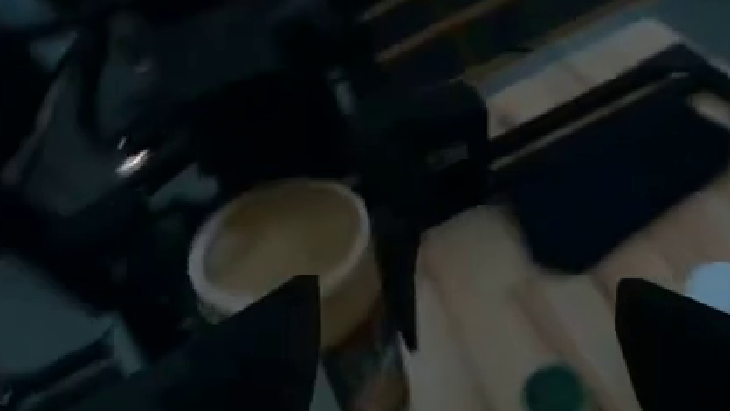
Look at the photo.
To line the gripper up with the green-lidded spice jar @ (563, 408), it should move 81 millimetres right and 208 millimetres down.
The fingertips would draw level with the green-lidded spice jar @ (563, 408) after a forward move of 212 millimetres.
